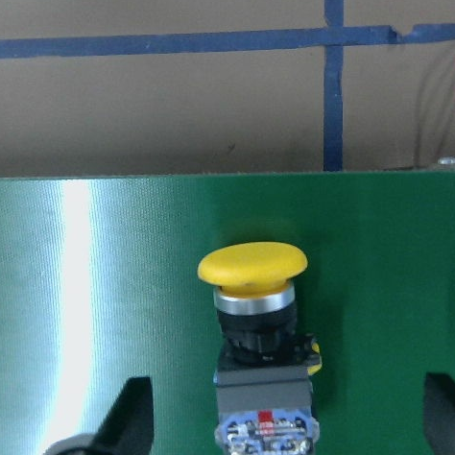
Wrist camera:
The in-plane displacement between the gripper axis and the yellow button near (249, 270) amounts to 1.3 centimeters left and 4.1 centimeters up.
